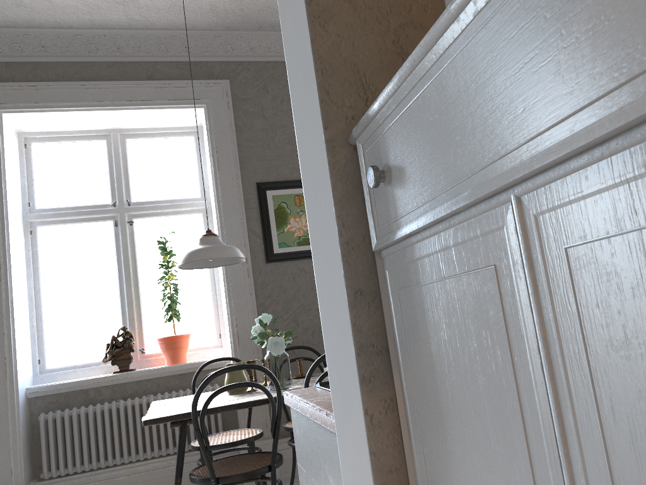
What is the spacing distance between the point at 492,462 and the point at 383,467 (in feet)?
0.81

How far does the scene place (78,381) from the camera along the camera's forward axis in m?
3.81

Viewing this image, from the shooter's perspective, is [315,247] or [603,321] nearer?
[603,321]

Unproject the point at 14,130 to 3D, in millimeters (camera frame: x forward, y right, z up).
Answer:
(4100, -2438, 822)

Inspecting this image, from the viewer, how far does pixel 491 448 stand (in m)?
0.52

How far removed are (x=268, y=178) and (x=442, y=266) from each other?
12.4 feet

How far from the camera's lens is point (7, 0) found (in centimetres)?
350

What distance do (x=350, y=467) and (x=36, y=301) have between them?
3916 mm

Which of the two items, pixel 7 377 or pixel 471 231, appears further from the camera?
pixel 7 377

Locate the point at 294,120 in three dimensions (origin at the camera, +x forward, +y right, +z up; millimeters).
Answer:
(958, -90, 209)

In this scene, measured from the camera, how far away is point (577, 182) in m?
0.37

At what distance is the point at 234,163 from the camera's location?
13.7 ft

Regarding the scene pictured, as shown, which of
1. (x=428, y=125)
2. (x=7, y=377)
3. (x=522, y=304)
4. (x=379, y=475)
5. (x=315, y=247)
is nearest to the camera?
(x=522, y=304)

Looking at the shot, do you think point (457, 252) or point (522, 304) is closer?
point (522, 304)

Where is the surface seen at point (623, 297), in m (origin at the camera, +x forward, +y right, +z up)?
(0.34, 0.17, -0.03)

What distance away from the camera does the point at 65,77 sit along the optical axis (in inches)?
157

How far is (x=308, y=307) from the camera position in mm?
4169

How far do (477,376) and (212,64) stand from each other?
4.21 metres

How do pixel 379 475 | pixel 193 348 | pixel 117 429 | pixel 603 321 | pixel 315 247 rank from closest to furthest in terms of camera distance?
pixel 603 321, pixel 379 475, pixel 315 247, pixel 117 429, pixel 193 348

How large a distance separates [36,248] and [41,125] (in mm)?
903

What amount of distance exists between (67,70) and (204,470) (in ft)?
9.81

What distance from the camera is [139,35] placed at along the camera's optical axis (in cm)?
407

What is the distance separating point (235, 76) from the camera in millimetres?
4330
